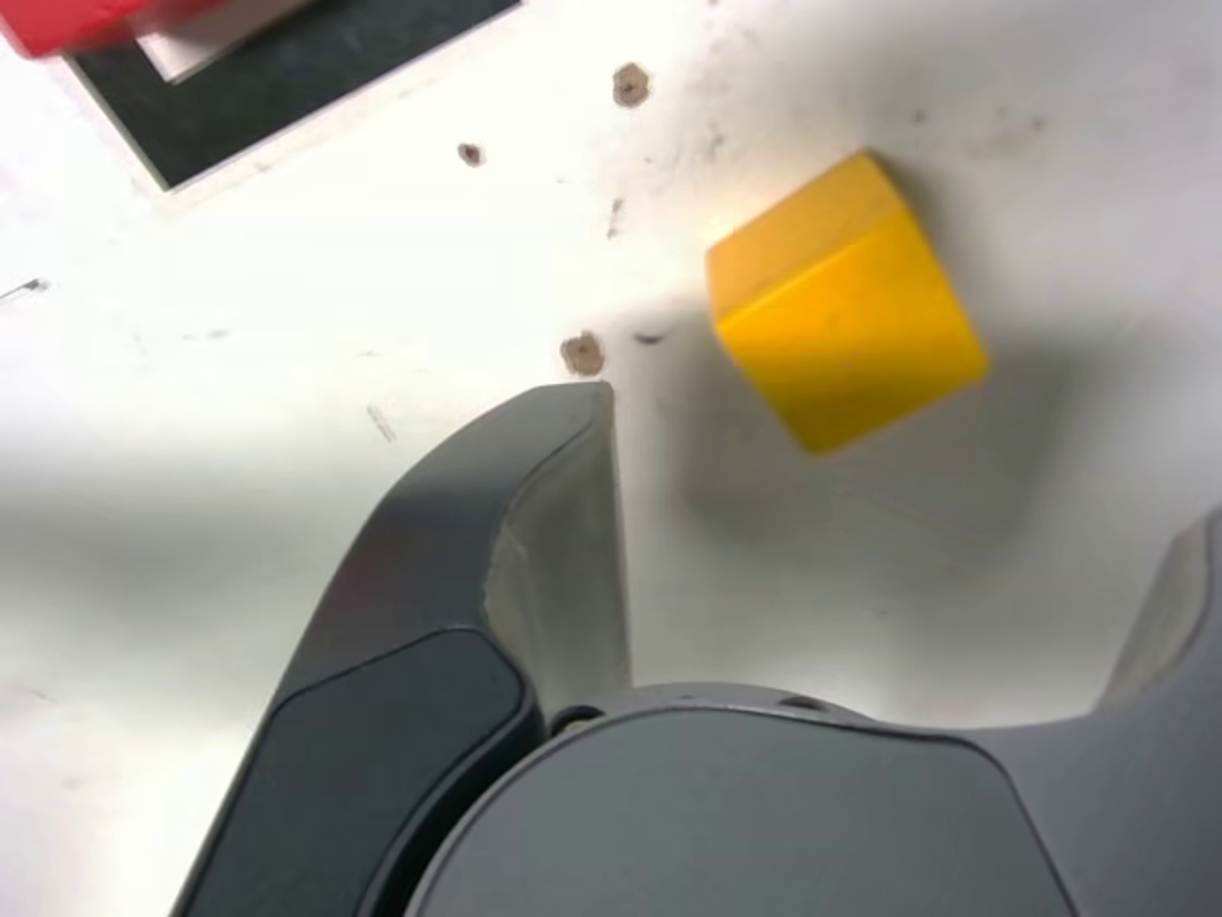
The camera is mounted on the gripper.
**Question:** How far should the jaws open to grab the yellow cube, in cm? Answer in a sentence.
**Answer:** The real width of the yellow cube is roughly 4.0 centimeters.

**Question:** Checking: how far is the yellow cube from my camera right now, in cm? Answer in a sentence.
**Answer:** The yellow cube lies at roughly 13.8 centimeters from the camera.

